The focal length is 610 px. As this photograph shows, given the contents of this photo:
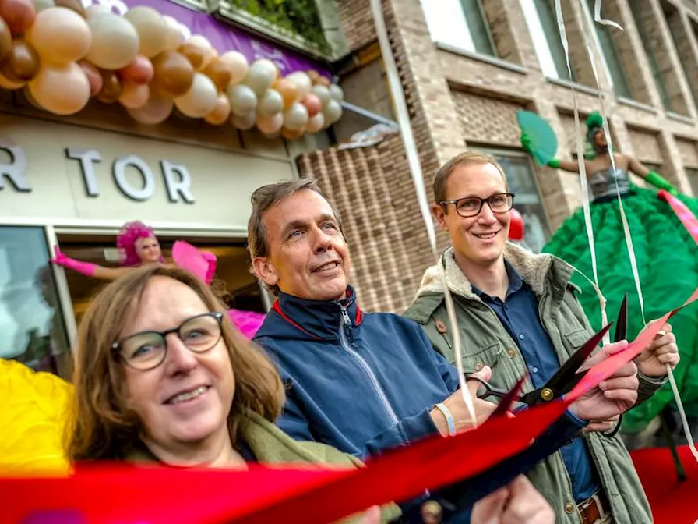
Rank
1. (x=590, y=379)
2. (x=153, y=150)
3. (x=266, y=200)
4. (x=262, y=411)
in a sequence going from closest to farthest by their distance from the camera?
(x=590, y=379), (x=262, y=411), (x=266, y=200), (x=153, y=150)

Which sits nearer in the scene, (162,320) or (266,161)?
(162,320)

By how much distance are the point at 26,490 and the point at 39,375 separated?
223 centimetres

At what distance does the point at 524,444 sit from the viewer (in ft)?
2.67

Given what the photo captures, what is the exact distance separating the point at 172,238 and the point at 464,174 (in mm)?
3588

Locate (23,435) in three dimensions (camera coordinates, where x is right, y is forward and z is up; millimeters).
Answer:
(-1113, 2186, -595)

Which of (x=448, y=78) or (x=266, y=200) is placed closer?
(x=266, y=200)

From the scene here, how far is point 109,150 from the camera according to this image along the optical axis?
15.4 ft

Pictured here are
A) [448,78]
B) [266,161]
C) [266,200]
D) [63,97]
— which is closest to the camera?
[266,200]

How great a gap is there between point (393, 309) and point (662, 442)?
2.60 m

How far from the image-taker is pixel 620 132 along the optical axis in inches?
435

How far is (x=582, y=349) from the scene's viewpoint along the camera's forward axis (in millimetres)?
972

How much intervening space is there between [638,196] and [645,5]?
12620mm

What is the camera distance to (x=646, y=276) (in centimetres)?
351

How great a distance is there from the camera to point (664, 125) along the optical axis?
12893 millimetres

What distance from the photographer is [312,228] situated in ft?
4.87

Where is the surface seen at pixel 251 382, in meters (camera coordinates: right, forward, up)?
(-0.19, 1.20, -0.23)

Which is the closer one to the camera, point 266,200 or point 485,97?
point 266,200

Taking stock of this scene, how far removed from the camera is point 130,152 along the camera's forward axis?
4.81 metres

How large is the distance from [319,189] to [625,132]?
11174 millimetres

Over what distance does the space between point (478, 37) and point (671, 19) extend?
993 centimetres

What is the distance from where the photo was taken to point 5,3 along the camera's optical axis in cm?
318

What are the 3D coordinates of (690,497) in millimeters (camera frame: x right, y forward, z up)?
(1426, 2484, -981)
